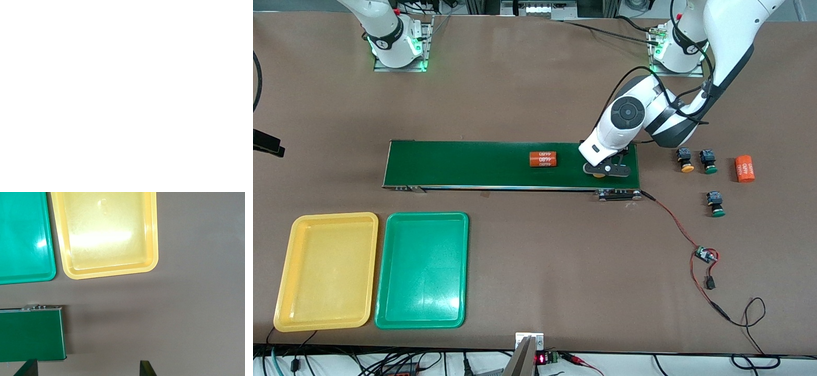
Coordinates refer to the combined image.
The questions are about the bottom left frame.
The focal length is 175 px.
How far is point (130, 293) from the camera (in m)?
0.53
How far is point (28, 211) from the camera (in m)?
0.47
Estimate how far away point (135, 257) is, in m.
0.50
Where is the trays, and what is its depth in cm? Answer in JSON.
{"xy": [105, 271], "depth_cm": 49.0}
